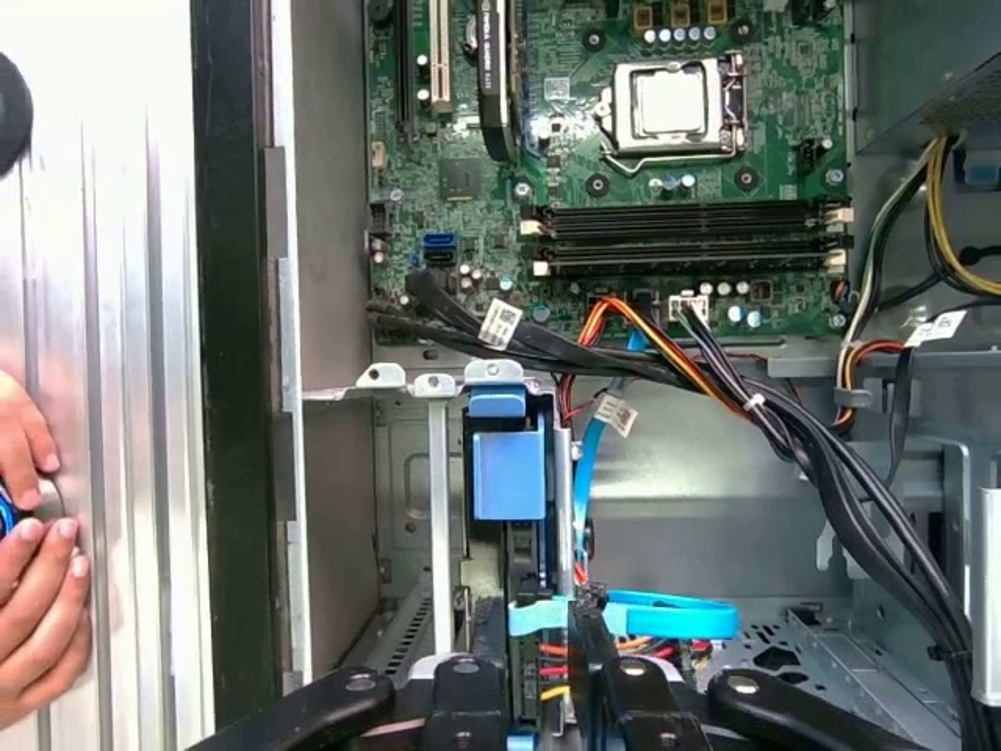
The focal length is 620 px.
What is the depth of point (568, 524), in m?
0.195
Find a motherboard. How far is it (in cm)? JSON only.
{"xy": [571, 152], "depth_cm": 31.8}
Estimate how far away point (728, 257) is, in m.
0.298
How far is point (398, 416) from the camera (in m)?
0.343
